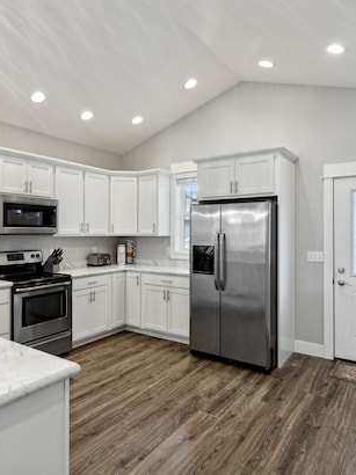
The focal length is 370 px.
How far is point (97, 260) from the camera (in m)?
5.117
